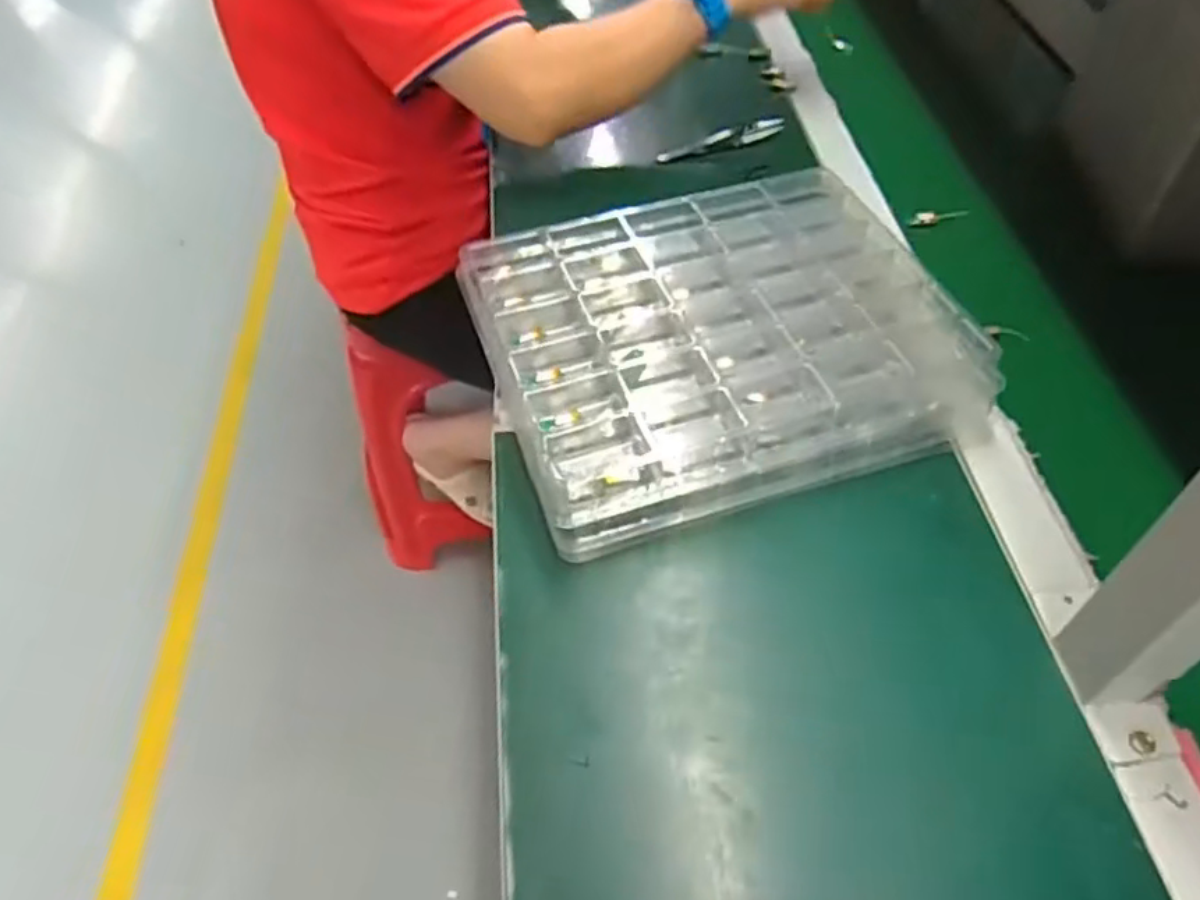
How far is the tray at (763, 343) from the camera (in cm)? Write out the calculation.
Edges: (501, 427), (943, 287)
True span ≈ 32.0 cm
Span in pixels = sqrt((943 - 501)^2 + (427 - 287)^2) = 464 px
Focal length ≈ 810 px
Distance from the camera = focal length * true span / span in pixels = 810 * 32.0 / 464 = 55.9 cm
